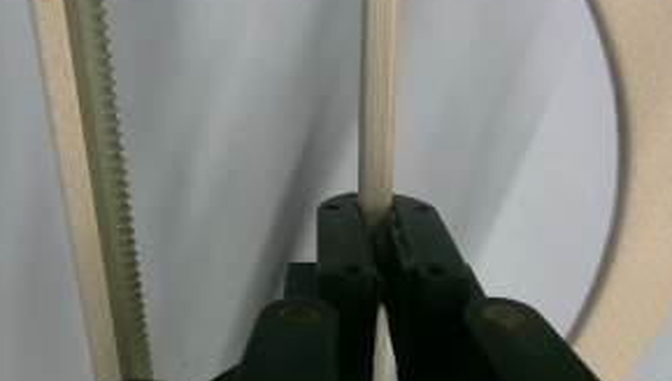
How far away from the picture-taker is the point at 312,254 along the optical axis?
6.98 inches

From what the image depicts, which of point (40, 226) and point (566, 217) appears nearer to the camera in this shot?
point (40, 226)

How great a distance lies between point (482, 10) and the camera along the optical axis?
0.593 ft

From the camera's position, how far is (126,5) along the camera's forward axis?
138 mm

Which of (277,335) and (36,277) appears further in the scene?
(36,277)

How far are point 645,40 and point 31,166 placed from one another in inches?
5.70

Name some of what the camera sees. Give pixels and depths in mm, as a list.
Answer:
- toothed bar (98, 161): 81 mm

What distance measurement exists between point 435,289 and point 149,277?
0.370 feet

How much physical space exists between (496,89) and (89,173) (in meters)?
0.153

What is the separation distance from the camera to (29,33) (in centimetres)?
13.1

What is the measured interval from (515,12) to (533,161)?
59 mm

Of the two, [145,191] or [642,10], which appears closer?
[642,10]

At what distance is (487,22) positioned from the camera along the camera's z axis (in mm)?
183

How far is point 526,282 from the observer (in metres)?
0.221

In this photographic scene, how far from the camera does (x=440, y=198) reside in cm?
19.3

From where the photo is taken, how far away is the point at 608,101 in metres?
0.215

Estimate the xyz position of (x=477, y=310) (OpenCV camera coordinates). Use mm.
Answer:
(19, 17, 69)

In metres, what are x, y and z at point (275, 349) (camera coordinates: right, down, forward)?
(-0.007, 0.019, 0.060)
